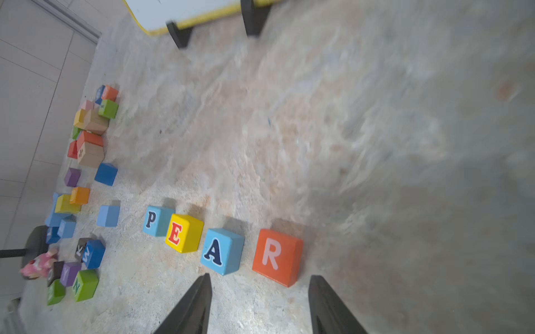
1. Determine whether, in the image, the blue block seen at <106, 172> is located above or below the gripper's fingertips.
above
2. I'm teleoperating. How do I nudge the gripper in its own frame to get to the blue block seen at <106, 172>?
10.3 inches left, then 1.8 inches down, then 8.8 inches forward
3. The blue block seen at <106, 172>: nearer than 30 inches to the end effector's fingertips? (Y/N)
Y
